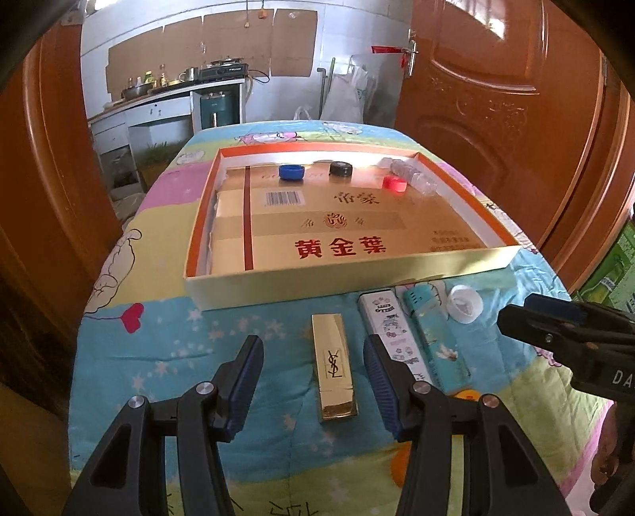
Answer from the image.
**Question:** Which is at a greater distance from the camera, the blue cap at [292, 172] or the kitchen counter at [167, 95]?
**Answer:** The kitchen counter is the more distant one.

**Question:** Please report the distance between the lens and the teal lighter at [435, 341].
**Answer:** It's roughly 5.5 in from the lens.

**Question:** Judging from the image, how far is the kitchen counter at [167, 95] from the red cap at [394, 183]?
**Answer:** 63.0 in

